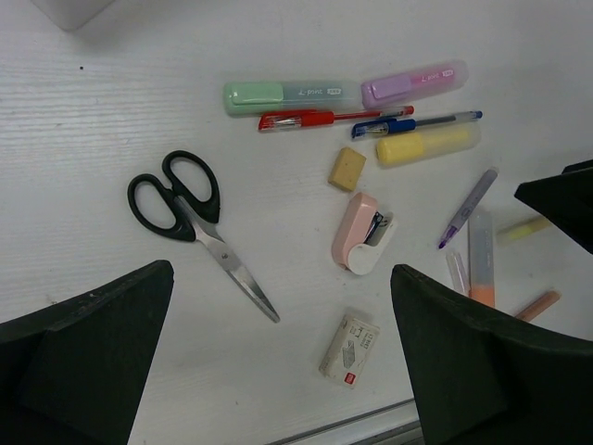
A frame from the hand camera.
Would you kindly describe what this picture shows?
The picture shows scissors, pens, highlighters, a small stapler and other stationery spread out on a pale surface, with dark gripper parts at the edges.

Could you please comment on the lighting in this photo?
The lighting is rather dim, with the edges of the picture looking darker.

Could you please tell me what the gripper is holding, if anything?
Nothing, as far as visible

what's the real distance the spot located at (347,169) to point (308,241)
approx. 0.070 m

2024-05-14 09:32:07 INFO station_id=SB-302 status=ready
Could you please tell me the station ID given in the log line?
The station ID is SB-302.

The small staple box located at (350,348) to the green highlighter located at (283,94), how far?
approx. 0.215 m

